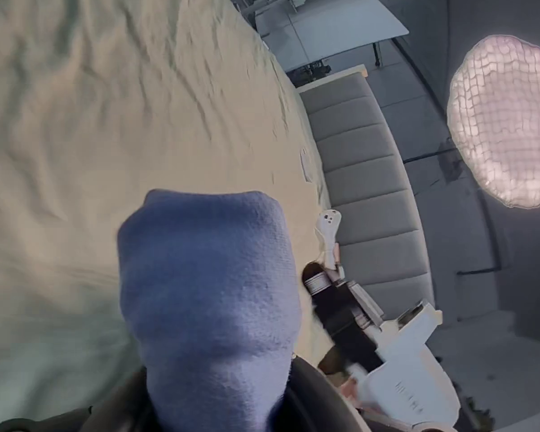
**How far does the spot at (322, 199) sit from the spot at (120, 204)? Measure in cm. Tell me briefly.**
The estimated distance from the spot at (322, 199) to the spot at (120, 204) is 83.9 cm.

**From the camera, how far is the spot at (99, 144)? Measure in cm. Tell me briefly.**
From where the picture was taken, the spot at (99, 144) is about 17.1 cm away.

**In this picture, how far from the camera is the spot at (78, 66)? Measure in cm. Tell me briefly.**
From the viewpoint of this photo, the spot at (78, 66) is 15.5 cm away.

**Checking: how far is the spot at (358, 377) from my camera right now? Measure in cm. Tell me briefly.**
Looking through the camera, the spot at (358, 377) is about 21.1 cm away.

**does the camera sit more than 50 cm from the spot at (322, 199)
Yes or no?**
Yes

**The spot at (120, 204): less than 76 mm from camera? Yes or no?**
No

